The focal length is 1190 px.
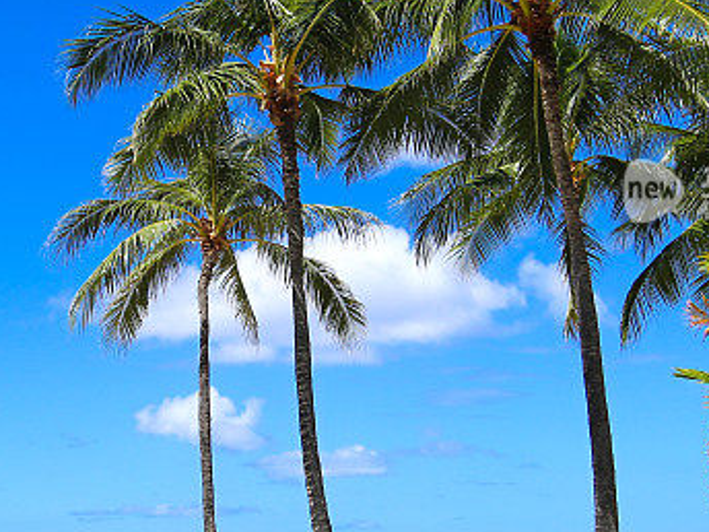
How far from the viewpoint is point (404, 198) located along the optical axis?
2193cm

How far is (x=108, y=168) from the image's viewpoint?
2162cm

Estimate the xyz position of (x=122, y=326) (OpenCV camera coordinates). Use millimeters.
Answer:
(-4256, 1111, 21584)

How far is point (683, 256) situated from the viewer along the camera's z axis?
69.2ft

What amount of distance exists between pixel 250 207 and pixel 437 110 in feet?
14.3

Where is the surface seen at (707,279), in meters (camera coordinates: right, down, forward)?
(5.90, 0.20, 20.54)

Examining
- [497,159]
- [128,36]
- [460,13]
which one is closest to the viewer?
[460,13]

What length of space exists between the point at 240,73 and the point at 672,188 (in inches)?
313

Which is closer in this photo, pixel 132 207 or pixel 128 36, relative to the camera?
pixel 128 36

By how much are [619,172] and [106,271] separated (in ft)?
29.7

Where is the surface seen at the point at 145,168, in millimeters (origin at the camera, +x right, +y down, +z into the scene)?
(-3382, -1584, 18908)

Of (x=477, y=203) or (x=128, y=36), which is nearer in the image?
(x=128, y=36)

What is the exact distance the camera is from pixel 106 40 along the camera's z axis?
17.8m

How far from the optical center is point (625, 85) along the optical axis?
59.7ft

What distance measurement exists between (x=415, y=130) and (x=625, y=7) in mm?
4301

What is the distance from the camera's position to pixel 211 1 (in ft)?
60.4

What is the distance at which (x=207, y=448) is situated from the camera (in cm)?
2060

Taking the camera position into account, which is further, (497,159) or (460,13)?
(497,159)

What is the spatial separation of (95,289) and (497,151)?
7443mm

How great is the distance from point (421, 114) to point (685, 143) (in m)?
4.81

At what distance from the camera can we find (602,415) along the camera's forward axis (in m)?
15.7

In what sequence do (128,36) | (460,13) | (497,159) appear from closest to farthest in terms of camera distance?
(460,13), (128,36), (497,159)

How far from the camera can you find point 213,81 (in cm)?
1645
